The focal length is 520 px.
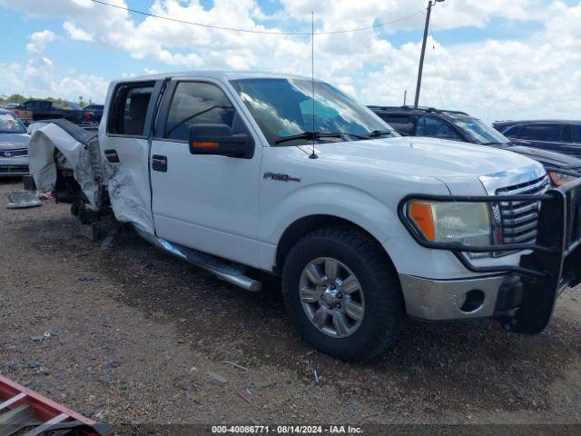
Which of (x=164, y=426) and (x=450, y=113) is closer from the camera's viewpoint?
(x=164, y=426)

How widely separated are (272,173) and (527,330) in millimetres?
1897

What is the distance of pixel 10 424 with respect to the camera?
2668mm

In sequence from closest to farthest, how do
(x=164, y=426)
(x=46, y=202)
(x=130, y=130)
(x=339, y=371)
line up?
(x=164, y=426)
(x=339, y=371)
(x=130, y=130)
(x=46, y=202)

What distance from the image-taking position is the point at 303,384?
3268mm

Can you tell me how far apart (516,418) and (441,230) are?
1158mm

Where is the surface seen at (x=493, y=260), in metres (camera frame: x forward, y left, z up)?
(3.06, -1.19, -0.25)

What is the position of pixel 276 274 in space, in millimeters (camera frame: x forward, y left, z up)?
(3922, 105, -425)

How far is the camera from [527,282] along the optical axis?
3.07 m

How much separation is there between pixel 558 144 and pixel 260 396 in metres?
10.0

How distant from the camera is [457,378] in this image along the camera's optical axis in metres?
3.38

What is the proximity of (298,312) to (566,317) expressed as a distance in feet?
8.10

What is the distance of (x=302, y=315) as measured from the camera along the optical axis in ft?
11.9

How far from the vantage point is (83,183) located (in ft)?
19.1

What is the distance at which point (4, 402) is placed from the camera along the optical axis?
278 cm

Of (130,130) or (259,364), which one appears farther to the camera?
(130,130)

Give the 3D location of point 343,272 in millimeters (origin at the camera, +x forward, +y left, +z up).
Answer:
(3359, -340, -346)

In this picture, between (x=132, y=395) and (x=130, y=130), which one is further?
(x=130, y=130)

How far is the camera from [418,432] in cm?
283

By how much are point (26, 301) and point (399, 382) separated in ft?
10.3

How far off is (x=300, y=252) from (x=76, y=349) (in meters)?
1.69

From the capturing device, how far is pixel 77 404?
117 inches

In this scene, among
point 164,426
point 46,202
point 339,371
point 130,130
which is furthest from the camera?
point 46,202
